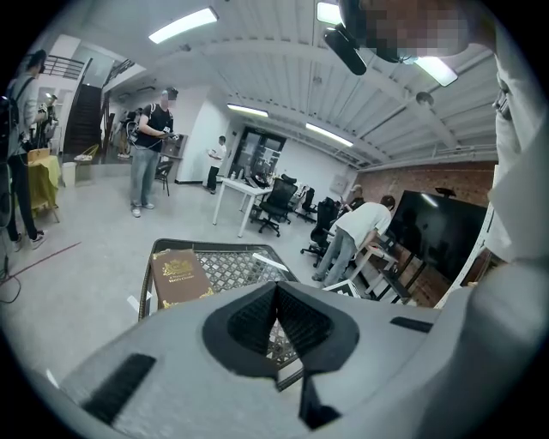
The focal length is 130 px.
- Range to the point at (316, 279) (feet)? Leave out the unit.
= 6
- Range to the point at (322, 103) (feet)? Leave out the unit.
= 7
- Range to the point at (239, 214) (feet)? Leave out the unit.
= 9
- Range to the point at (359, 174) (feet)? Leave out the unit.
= 14
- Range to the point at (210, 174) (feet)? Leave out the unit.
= 11
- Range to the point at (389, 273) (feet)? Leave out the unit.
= 4
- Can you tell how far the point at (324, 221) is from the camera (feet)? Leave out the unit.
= 7
